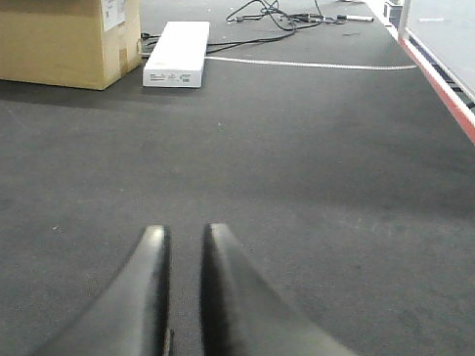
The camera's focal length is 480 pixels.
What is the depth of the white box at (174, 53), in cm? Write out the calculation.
Actual span ≈ 13.6 cm
Edges: (152, 53), (205, 54)
Span in the image = √((205 - 152)² + (54 - 53)²) = 53 px
Depth = focal length · actual span / span in the image = 480 · 13.6 / 53 = 123.2 cm
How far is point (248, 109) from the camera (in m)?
1.028
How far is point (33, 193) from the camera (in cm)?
70.8
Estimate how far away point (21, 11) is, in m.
1.095
